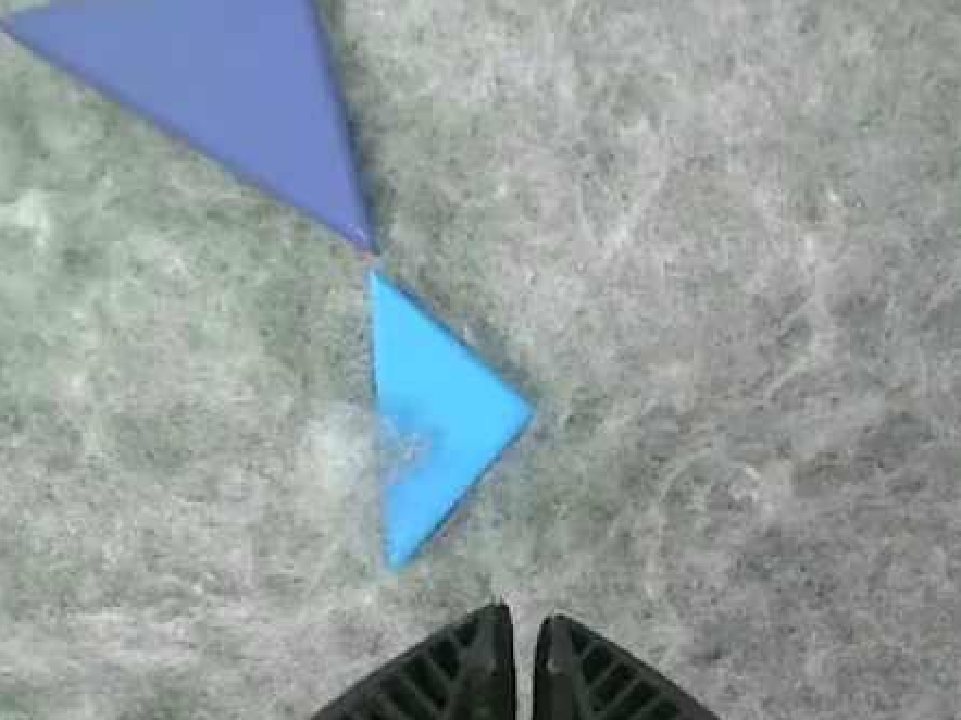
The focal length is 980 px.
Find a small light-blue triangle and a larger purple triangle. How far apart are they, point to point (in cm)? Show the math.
Small light-blue triangle: at (438, 418), depth ≈ 15.7 cm
Larger purple triangle: at (227, 75), depth ≈ 15.4 cm
Gap across the image ≈ 6.3 cm
Depth gap = 15.7 - 15.4 = 0.3 cm
Distance = sqrt(gap across the image^2 + depth gap^2) = sqrt(6.3^2 + 0.3^2) = 6.3 cm
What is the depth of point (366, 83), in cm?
16.2
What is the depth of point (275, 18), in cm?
15.5
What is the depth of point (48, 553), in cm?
16.2
